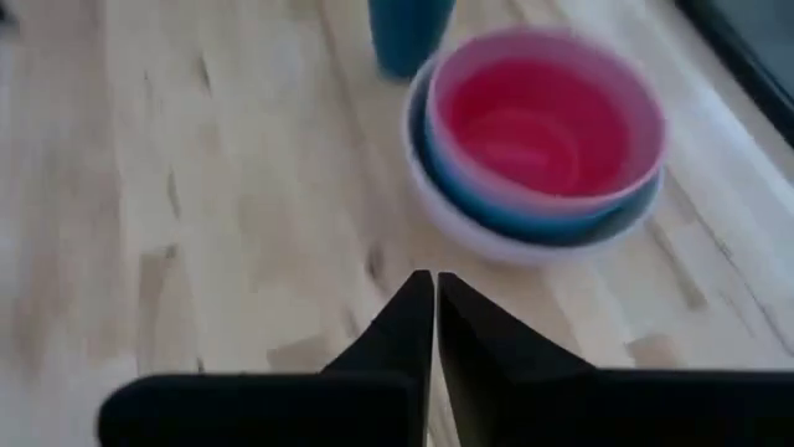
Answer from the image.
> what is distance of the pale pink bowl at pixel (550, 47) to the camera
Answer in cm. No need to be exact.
Looks like 29 cm.
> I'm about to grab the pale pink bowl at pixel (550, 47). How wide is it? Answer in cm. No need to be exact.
My estimate is 15 cm.
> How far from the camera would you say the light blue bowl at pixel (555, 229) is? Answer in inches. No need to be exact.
Maybe 10 in.
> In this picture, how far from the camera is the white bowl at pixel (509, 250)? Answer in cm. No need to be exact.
25 cm from the camera.
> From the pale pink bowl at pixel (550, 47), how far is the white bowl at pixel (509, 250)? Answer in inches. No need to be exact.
About 6 in, straight-line.
